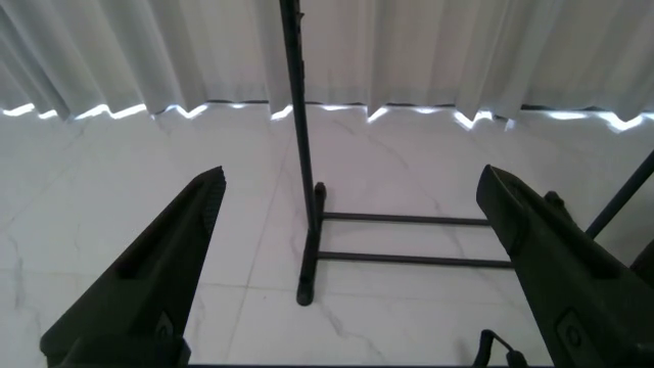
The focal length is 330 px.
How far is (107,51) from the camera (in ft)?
4.234

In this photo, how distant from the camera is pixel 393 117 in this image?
139.9 centimetres

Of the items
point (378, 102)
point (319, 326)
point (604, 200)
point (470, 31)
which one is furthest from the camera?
point (378, 102)

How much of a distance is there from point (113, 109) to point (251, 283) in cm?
111.1

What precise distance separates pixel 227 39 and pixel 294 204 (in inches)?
28.70

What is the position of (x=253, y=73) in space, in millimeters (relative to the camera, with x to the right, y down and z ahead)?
(-297, -460, 1364)

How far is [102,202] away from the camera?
108.0cm

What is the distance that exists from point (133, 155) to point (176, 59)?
0.412 meters

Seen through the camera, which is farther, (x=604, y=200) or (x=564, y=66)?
(x=564, y=66)

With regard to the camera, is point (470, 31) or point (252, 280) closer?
point (252, 280)

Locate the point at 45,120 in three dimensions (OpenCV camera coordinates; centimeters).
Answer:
(-123.6, -28.3, 143.7)

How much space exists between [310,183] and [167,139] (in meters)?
0.829

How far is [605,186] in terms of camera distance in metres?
1.082

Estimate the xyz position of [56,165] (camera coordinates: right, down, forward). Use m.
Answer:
(-1.007, -0.072, 1.220)

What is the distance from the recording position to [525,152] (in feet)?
3.978

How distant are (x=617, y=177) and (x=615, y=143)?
0.211m

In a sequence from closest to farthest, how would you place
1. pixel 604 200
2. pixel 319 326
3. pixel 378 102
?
pixel 319 326 < pixel 604 200 < pixel 378 102

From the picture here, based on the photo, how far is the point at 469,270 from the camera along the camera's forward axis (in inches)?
34.30

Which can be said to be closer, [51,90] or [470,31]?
[470,31]

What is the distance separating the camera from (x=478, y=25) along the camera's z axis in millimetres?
1156

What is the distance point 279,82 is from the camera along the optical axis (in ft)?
4.397

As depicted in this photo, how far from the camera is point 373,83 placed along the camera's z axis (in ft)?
4.263

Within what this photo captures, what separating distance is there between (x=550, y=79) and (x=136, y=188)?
1.568 meters
